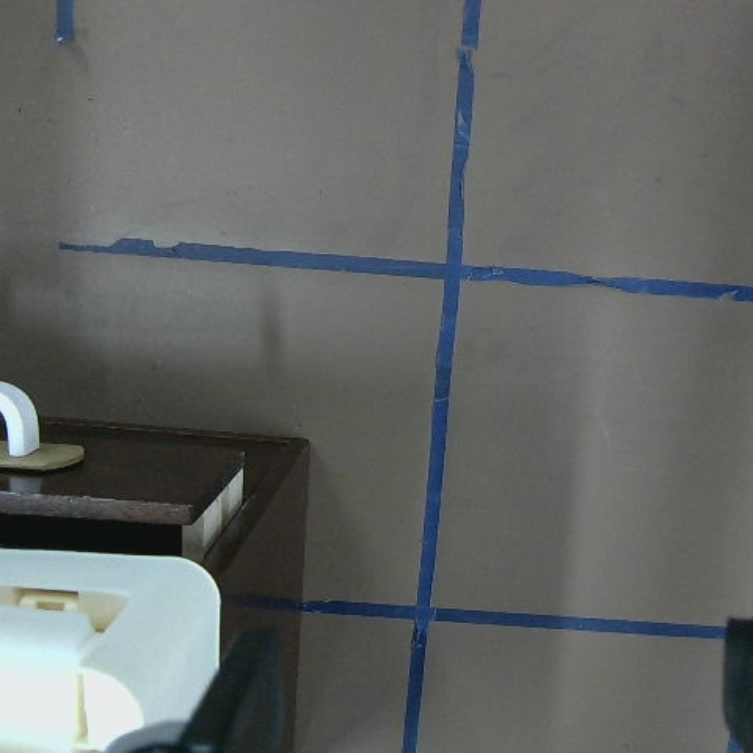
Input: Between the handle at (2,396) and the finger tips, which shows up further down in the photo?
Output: The finger tips.
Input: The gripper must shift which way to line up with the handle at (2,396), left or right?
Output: Left.
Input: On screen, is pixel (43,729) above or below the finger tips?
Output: Below.
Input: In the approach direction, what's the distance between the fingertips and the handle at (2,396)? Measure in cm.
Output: About 19.9cm.
